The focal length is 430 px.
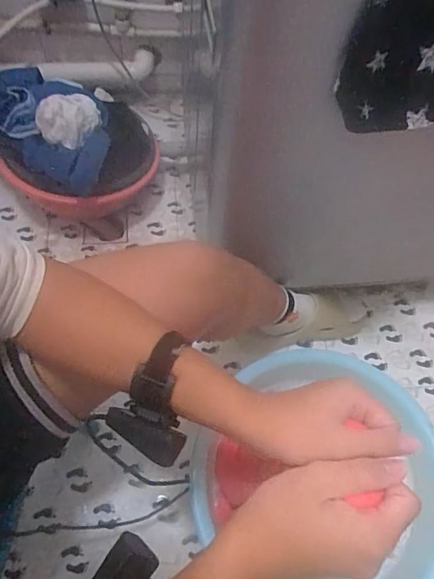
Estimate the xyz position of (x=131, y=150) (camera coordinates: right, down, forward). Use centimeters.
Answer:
(-18.1, -29.5, 91.8)

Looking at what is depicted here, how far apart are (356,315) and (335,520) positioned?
25.97 inches

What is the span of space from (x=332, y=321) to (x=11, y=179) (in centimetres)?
72.0

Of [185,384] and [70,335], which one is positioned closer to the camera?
[185,384]

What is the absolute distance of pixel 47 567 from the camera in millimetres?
705

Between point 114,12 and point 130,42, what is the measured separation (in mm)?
77

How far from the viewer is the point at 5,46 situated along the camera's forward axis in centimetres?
111.8

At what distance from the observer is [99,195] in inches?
34.70

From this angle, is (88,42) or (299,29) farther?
(88,42)

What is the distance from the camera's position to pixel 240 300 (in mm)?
570

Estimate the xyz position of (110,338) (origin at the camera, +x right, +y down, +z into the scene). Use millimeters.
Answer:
(-95, 44, 384)

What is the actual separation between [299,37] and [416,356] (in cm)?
66.1

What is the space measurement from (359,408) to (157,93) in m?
1.124

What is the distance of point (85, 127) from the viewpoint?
834 millimetres

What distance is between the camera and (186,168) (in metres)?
1.095

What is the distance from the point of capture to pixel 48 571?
0.702m

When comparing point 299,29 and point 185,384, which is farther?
point 299,29

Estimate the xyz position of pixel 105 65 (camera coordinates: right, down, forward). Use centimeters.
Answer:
(-29.5, -59.2, 114.0)

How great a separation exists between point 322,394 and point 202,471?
27.8 cm

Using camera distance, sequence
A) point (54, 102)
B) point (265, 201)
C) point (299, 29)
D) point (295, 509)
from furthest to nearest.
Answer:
point (265, 201)
point (54, 102)
point (299, 29)
point (295, 509)

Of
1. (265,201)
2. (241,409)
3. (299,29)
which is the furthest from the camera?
(265,201)

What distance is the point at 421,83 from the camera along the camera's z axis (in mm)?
396

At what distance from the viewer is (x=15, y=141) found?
872mm
